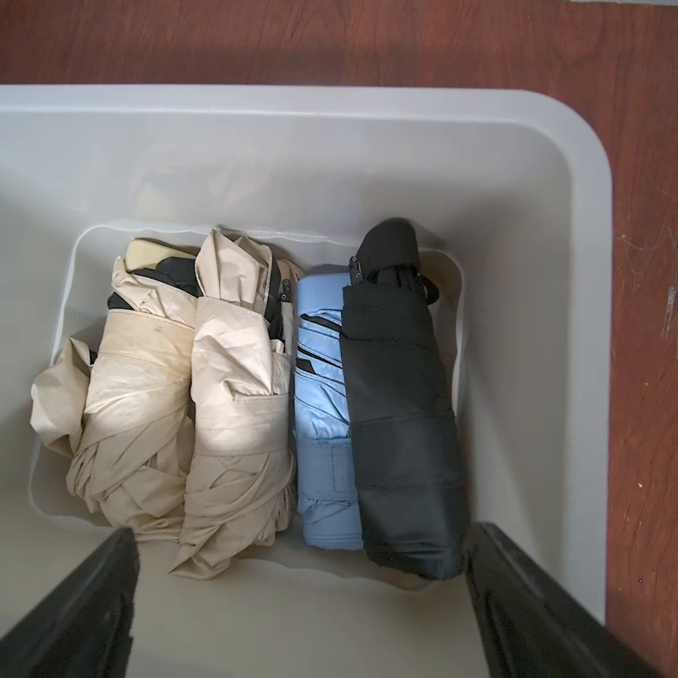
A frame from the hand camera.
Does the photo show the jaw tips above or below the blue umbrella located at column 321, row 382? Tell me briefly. In the photo, the jaw tips are below the blue umbrella located at column 321, row 382.
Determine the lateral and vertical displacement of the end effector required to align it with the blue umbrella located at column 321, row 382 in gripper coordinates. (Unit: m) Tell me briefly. Move the gripper 0.005 metres right and 0.038 metres down.
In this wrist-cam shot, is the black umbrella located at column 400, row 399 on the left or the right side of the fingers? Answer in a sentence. The side of the gripper that the black umbrella located at column 400, row 399 is on is the right.
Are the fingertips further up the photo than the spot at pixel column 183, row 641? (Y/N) Y.
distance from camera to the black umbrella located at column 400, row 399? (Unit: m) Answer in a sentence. The black umbrella located at column 400, row 399 lies at roughly 0.178 metres from the camera.
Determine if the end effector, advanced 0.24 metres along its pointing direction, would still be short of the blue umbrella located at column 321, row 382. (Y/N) N
